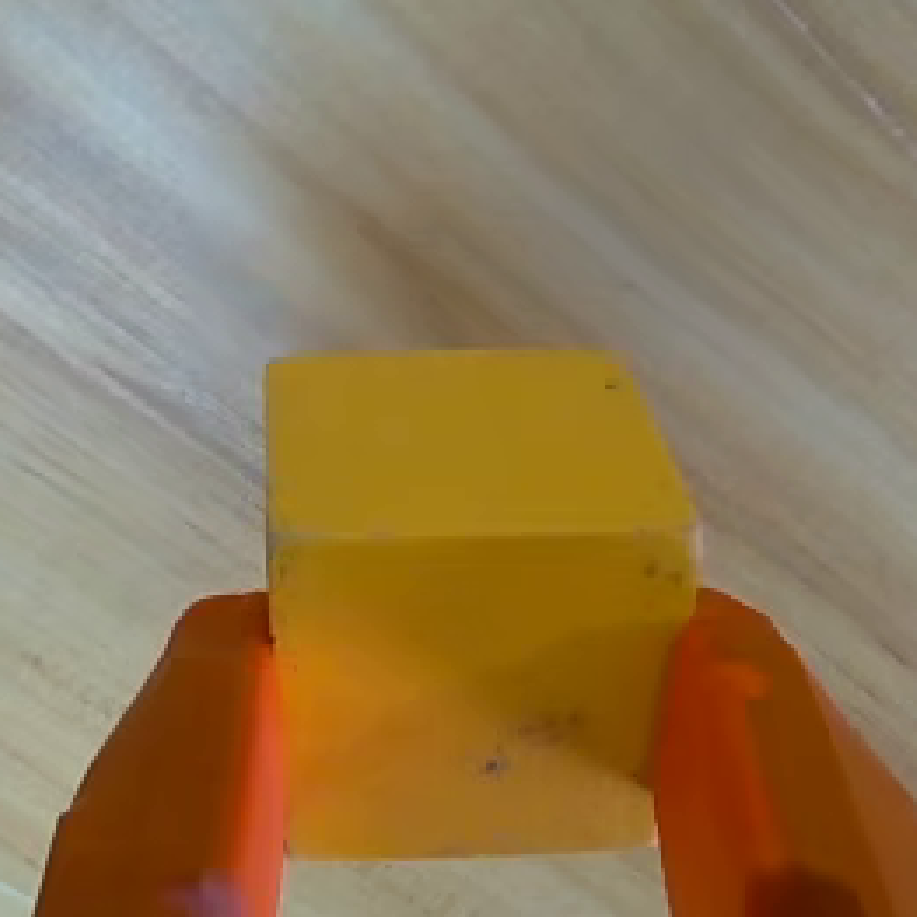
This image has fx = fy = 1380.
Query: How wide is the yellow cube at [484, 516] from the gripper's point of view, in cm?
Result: 4.0 centimeters.
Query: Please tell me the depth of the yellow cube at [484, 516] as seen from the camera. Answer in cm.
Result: 12.8 centimeters.
